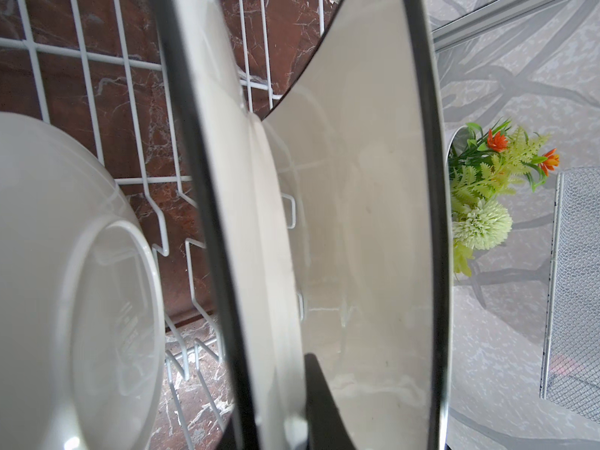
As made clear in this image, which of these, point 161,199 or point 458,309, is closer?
point 161,199

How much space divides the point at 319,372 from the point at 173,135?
220 mm

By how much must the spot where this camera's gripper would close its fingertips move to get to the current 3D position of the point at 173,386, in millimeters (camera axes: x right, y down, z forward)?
(-118, 96, 144)

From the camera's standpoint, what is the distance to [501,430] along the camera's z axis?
0.59 meters

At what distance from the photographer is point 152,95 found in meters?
0.21

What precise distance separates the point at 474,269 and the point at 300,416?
644mm

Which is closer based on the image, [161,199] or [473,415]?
[161,199]

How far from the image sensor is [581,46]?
0.42m

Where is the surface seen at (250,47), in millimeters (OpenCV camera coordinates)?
(-53, -176, 265)

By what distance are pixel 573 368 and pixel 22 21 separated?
792 millimetres

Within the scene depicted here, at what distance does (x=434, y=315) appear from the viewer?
0.232ft

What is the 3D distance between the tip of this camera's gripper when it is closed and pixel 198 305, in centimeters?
18.4

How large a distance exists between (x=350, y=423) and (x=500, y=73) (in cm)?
62.5

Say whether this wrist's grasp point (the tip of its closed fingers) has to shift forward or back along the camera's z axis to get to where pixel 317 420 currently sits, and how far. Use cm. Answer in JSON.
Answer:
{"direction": "back", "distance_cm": 3.1}

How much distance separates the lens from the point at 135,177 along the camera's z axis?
0.21 metres

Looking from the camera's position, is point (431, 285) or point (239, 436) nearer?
point (239, 436)

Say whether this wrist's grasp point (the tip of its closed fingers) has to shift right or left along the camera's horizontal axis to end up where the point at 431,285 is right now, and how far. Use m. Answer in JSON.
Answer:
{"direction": "right", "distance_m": 0.041}

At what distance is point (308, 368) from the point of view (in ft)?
0.27

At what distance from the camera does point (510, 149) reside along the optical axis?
12.26 inches

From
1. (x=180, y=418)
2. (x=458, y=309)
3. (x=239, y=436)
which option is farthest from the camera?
(x=458, y=309)

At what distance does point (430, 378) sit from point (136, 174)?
0.770ft

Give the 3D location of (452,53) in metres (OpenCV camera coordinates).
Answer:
(0.316, -0.336, 0.543)

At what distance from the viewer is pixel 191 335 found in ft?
0.82

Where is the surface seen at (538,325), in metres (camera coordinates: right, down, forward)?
(0.461, 0.182, 0.514)

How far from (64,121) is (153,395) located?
18.8cm

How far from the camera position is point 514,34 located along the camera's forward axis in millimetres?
470

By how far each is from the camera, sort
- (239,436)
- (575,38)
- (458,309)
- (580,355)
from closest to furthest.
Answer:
(239,436), (575,38), (580,355), (458,309)
